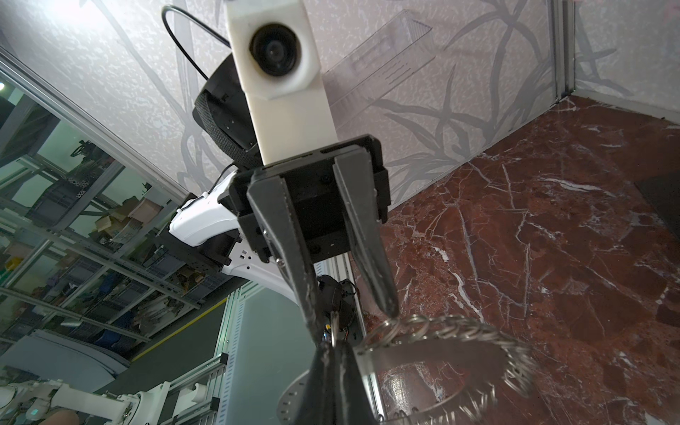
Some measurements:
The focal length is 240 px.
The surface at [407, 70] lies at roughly 48.9 centimeters from the camera.
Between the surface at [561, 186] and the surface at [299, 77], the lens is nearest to the surface at [299, 77].
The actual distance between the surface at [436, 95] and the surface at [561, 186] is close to 34.3 centimeters.
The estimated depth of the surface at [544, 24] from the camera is 56.8 centimeters.
